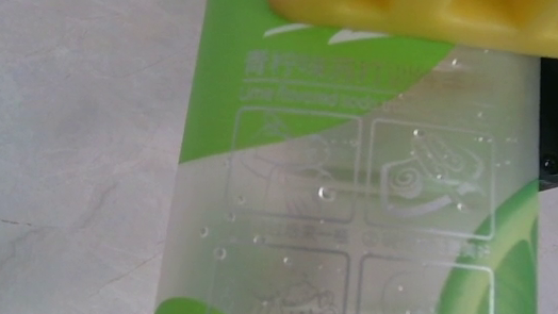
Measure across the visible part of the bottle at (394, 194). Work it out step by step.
True size ≈ 5.2 cm
Opposite edges: (174, 193), (536, 195)
Apparent size = sqrt((536 - 174)^2 + (195 - 193)^2) = 362 px
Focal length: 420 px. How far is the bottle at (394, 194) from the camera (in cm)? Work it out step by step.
Distance from the camera = focal length * true size / apparent size = 420 * 5.2 / 362 = 6.0 cm
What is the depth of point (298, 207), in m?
0.058
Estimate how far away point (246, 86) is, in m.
0.061
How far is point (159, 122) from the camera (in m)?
0.341
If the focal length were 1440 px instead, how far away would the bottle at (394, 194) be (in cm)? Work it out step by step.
Distance from the camera = focal length * true size / apparent size = 1440 * 5.2 / 362 = 20.7 cm
